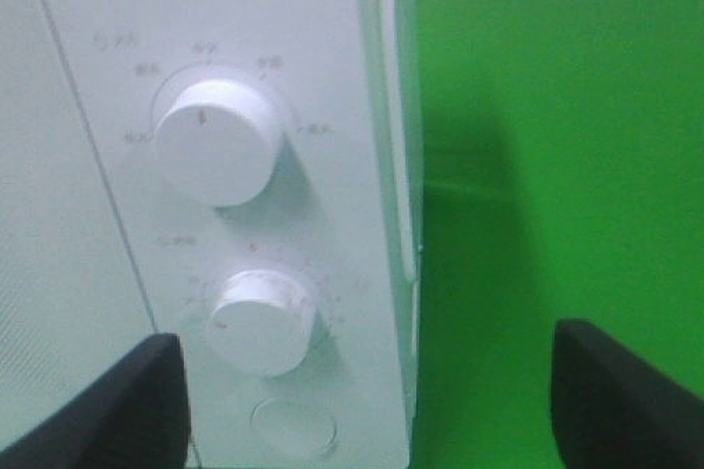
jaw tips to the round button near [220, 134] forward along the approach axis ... 9.7 cm.
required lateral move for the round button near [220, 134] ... Left.
